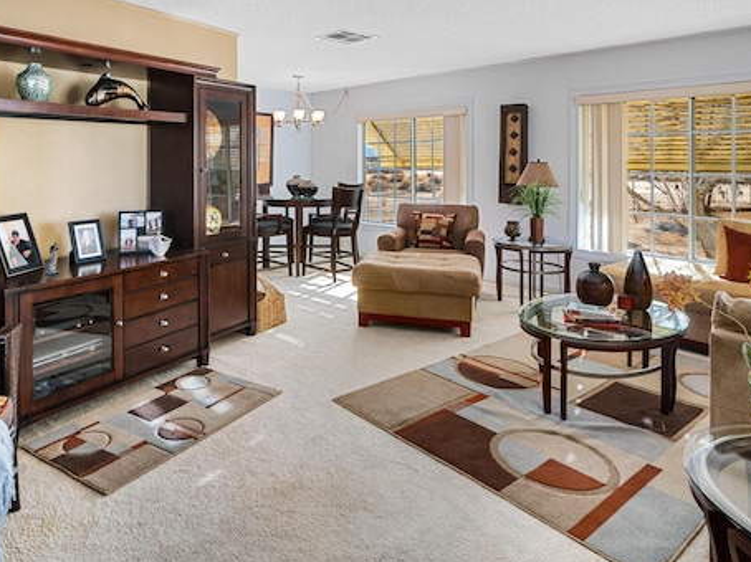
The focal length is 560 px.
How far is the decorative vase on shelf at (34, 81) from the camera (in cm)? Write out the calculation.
Edge pixels: (34, 61), (34, 101)
Physical span ≈ 21.1 cm
Span in pixels = 101 − 61 = 40 px
Distance = focal length × physical span / span in pixels = 560 × 21.1 / 40 = 295.4 cm
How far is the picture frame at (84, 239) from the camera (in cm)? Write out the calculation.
Edge pixels: (86, 219), (86, 264)
Physical span ≈ 26.0 cm
Span in pixels = 264 − 219 = 45 px
Distance = focal length × physical span / span in pixels = 560 × 26.0 / 45 = 323.6 cm
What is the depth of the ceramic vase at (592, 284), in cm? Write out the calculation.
Edge pixels: (595, 262), (595, 305)
Physical span ≈ 24.6 cm
Span in pixels = 305 − 262 = 43 px
Distance = focal length × physical span / span in pixels = 560 × 24.6 / 43 = 320.4 cm
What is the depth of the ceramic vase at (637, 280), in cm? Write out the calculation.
Edge pixels: (637, 249), (637, 310)
Physical span ≈ 33.6 cm
Span in pixels = 310 − 249 = 61 px
Distance = focal length × physical span / span in pixels = 560 × 33.6 / 61 = 308.5 cm
